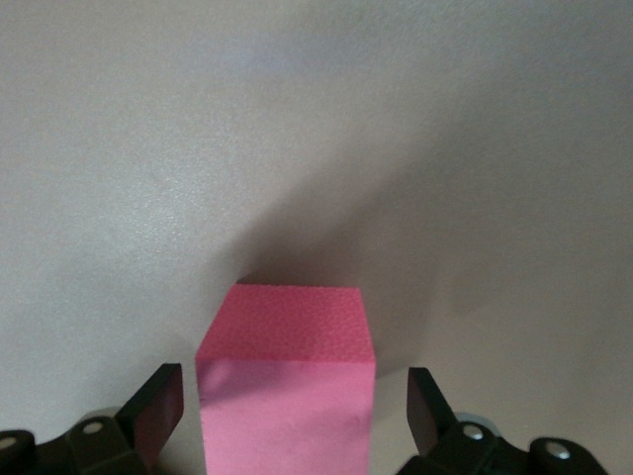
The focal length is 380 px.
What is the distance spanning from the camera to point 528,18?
0.480 feet

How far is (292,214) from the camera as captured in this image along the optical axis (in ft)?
0.566

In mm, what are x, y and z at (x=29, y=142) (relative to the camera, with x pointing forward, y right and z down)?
(163, -125, -42)

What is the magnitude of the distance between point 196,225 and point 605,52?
0.601 feet

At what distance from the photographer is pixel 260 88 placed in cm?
15.5

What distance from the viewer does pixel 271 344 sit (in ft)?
0.443

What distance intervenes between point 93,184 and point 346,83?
0.389ft

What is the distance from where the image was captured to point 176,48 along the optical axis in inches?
5.94

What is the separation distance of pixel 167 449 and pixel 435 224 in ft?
0.638

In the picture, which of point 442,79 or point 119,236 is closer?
point 442,79

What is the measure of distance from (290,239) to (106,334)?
0.108 metres

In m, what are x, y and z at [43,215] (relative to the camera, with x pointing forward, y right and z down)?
(0.173, -0.126, -0.012)

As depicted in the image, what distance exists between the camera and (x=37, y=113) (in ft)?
0.522

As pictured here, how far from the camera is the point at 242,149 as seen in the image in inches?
6.43

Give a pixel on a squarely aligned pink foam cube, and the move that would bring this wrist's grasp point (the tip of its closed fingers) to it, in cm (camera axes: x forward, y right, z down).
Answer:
[288,328], offset (-1.8, -0.2, -2.9)

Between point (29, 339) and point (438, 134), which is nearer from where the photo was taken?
point (438, 134)

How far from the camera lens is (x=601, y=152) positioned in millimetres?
162

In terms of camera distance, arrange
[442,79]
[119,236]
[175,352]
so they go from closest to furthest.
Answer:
[442,79] < [119,236] < [175,352]
